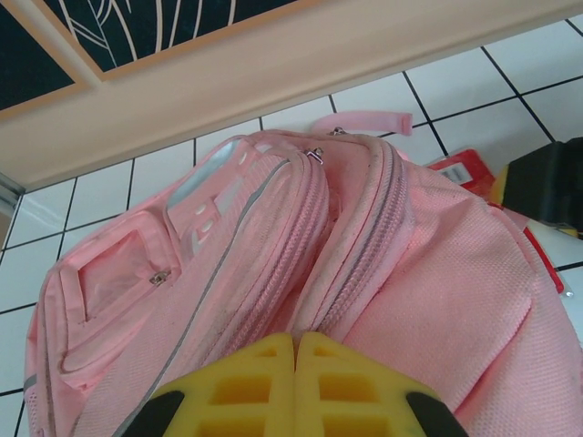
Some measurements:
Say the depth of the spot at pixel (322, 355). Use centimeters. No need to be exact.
Roughly 8 centimeters from the viewpoint.
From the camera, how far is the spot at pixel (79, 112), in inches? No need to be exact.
Approximately 20 inches.
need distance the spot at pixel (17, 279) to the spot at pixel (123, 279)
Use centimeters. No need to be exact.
20 centimeters or so.
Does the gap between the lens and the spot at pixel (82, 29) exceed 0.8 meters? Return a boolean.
false
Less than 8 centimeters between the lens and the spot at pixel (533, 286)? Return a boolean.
false
